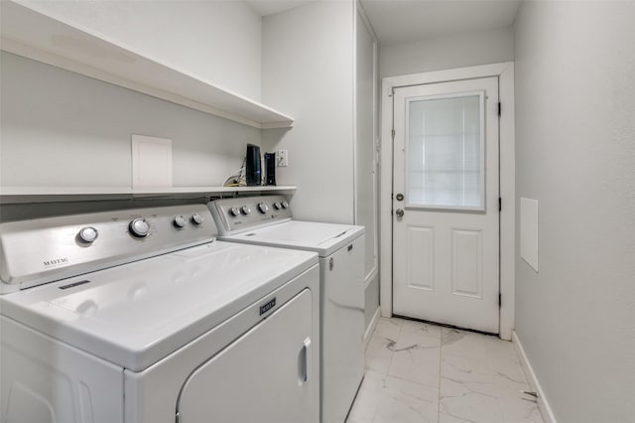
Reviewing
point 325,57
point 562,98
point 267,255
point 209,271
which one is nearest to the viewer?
point 209,271

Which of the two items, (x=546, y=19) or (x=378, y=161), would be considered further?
(x=378, y=161)

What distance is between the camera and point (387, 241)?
2.62m

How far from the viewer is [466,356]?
6.73 ft

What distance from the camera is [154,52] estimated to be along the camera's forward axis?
1.36m

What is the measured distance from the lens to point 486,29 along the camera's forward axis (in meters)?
2.30

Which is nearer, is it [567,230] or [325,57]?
[567,230]

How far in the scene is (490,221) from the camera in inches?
92.0

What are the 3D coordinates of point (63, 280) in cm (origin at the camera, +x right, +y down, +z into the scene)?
(-72, 20, 83)

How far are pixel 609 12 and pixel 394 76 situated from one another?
1.73 metres

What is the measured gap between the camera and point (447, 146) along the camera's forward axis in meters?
2.43

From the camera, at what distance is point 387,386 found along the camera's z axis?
175 cm

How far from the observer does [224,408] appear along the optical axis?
2.20 ft

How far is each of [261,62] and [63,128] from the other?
1.44 metres

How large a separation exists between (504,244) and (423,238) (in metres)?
0.60

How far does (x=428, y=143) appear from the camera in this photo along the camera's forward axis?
249 centimetres

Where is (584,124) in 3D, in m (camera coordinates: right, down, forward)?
(1.02, -0.33, 1.11)

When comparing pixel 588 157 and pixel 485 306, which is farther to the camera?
pixel 485 306

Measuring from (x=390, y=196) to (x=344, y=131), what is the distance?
934 mm

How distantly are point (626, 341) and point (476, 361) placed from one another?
133 centimetres

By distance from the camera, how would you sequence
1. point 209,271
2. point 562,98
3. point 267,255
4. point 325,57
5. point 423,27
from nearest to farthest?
point 209,271
point 267,255
point 562,98
point 325,57
point 423,27

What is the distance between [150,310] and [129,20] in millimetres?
1277

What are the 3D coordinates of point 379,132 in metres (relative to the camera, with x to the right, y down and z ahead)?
(0.56, -0.71, 2.62)
